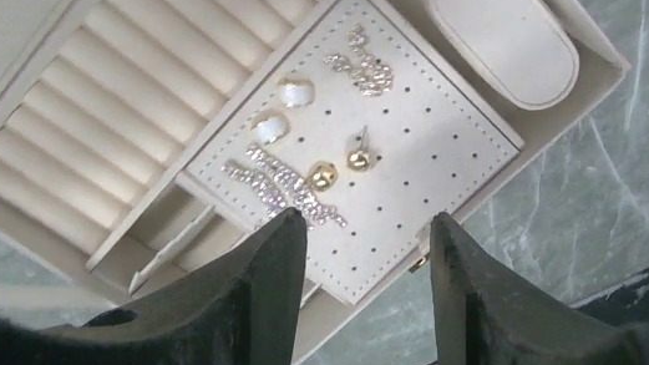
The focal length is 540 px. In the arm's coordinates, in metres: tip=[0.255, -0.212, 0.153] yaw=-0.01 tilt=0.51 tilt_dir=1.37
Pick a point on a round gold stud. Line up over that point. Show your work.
Round gold stud: pixel (323, 175)
Going straight down, the gripper lands at: (355, 126)
Error right in the image ~ -0.014 m
Error up in the image ~ -0.020 m
Image right, in the arm's axes = (cos(yaw), sin(yaw)) = (cos(-0.01), sin(-0.01)) = (1.000, -0.010)
Image up, in the arm's axes = (-sin(yaw), cos(yaw)) = (0.010, 1.000)
Move = error right * image right + error up * image up = -0.014 * (1.000, -0.010) + (-0.020) * (0.010, 1.000) = (-0.014, -0.020) m
Target = tip + move = (0.255, -0.212) + (-0.014, -0.020) = (0.241, -0.232) m
Length of the move = sqrt((-0.014)**2 + (-0.020)**2) = 0.024 m
Lined up before moving (within 0.02 m)? 0.024 >= 0.02, so no
